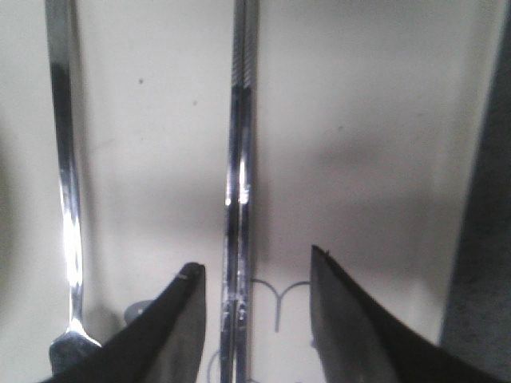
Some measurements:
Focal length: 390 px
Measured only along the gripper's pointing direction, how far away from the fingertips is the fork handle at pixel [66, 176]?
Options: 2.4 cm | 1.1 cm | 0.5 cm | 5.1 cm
5.1 cm
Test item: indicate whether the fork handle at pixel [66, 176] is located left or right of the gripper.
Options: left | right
left
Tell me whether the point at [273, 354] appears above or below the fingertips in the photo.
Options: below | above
below
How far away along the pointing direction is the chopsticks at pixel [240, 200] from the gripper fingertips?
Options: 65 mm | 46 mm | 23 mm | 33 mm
46 mm
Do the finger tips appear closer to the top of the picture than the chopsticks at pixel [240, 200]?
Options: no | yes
no
